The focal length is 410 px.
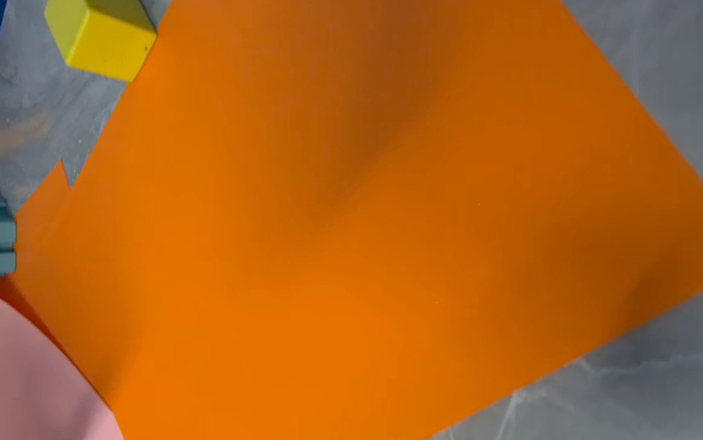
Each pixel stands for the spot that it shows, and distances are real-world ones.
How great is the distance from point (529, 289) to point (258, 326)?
0.12 metres

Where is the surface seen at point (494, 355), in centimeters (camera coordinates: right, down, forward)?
(4.7, 4.2, 12.7)

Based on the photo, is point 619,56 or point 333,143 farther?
point 333,143

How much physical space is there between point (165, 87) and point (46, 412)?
0.25 meters

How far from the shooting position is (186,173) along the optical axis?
0.700 feet

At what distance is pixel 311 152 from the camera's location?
0.17 metres

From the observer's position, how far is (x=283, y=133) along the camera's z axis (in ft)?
0.58

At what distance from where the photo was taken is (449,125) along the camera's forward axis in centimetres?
13.6

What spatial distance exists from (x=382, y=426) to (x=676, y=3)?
0.501 ft

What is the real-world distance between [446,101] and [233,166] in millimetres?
103

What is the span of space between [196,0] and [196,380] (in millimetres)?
170

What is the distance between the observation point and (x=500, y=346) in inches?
4.93

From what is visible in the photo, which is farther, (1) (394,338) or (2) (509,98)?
(1) (394,338)

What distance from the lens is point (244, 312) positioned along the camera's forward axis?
0.19 meters

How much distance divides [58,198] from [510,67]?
11.33 inches

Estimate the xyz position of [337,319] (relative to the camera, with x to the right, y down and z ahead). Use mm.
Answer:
(-5, 38, 163)

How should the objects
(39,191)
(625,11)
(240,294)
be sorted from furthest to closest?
(39,191), (240,294), (625,11)

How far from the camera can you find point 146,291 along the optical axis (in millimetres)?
236

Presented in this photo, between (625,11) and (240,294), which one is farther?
(240,294)

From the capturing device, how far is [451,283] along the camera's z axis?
0.14 m

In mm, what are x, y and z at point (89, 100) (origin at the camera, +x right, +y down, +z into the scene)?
(-149, -62, 262)

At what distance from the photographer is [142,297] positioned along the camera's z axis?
0.24m

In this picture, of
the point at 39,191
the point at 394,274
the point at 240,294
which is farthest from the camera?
the point at 39,191
